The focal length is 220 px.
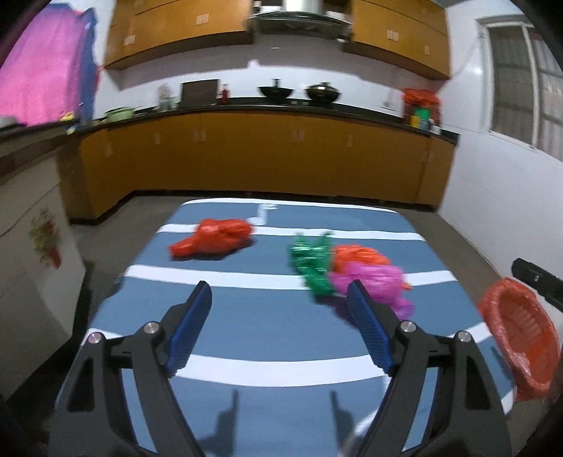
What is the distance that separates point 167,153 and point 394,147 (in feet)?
6.241

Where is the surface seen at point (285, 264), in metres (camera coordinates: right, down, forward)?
(0.008, 0.051, 0.312)

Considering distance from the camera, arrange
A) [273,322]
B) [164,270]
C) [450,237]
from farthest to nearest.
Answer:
[450,237] → [164,270] → [273,322]

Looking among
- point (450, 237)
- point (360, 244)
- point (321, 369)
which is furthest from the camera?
point (450, 237)

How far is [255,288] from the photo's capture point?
0.879 ft

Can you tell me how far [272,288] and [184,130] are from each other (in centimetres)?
166.3

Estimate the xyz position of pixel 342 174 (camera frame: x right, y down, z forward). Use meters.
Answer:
(0.502, -0.448, 1.672)

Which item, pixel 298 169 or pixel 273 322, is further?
pixel 298 169

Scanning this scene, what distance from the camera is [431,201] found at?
1769mm

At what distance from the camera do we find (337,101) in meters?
1.831

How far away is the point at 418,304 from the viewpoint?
9.47 inches

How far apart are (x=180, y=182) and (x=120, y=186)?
22.71 inches

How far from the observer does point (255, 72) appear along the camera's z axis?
1.689m

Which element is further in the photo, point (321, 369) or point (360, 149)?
point (360, 149)

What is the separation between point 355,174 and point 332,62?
3.951 feet

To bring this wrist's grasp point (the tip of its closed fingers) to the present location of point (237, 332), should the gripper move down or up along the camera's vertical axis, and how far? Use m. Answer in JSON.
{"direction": "down", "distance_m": 0.074}

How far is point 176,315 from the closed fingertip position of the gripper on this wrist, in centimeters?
6.9

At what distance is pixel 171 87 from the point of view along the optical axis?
170.2 centimetres

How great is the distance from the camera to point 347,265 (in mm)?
228

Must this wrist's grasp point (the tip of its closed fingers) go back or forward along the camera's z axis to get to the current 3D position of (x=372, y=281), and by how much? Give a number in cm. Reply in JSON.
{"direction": "forward", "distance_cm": 6.4}

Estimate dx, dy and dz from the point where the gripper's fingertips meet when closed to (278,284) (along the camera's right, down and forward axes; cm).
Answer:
(-0.2, 3.6, 14.6)

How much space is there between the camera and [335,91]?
148.2 cm

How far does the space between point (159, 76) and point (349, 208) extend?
8.053 feet

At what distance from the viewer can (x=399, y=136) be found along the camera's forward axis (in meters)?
1.482

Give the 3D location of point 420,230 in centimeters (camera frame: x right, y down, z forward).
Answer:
(114.5, 0.1, 150.0)

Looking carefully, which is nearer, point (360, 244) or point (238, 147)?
point (360, 244)

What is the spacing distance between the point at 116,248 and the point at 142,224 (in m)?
0.306
